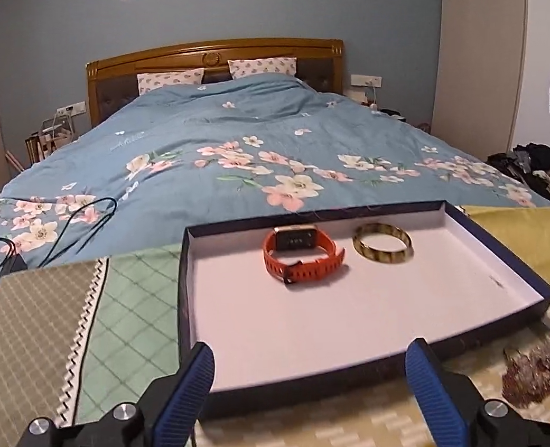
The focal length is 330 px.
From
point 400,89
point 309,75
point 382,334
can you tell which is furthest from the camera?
point 400,89

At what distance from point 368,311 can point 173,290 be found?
0.542 feet

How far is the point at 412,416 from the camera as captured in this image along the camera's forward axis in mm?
156

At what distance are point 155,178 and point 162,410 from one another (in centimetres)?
63.2

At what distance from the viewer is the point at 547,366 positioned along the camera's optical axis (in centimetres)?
16.5

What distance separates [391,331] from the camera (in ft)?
0.723

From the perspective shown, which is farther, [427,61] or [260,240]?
[427,61]

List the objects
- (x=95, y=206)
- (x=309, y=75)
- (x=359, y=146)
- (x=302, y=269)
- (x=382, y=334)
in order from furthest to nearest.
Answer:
(x=309, y=75) > (x=359, y=146) > (x=95, y=206) > (x=302, y=269) > (x=382, y=334)

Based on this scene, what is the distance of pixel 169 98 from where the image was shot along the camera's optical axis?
1.741 meters

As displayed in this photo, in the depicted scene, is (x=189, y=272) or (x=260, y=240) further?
(x=260, y=240)

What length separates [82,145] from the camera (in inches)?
46.33

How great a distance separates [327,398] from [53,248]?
1.977 feet

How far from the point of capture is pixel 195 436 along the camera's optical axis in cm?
15.3

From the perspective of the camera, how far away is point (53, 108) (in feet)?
6.396

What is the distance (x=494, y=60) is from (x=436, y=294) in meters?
2.244

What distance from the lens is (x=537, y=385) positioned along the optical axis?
15.4cm

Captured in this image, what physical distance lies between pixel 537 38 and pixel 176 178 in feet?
6.867

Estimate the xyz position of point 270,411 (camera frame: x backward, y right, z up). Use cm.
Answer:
(-16.9, -0.5, -11.0)

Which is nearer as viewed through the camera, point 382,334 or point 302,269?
point 382,334

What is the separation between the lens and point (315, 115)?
55.35 inches

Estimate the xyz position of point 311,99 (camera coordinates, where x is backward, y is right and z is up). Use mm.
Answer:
(-1766, 197, 714)

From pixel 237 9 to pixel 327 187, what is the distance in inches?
76.61

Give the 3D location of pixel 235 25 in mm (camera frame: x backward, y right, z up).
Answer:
(-1959, -303, 1383)
